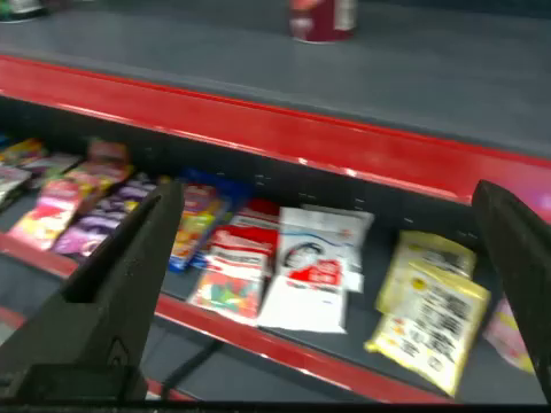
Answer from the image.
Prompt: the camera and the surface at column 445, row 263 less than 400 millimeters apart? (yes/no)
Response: No

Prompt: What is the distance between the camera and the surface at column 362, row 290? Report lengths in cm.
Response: 63.9 centimeters

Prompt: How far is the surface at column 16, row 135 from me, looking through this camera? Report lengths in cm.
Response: 108.0 centimeters

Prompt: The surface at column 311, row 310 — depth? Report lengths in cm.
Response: 59.7 centimeters

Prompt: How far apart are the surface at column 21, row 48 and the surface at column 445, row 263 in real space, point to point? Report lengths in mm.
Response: 671 millimeters

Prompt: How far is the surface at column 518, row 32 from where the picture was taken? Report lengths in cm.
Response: 40.2 centimeters

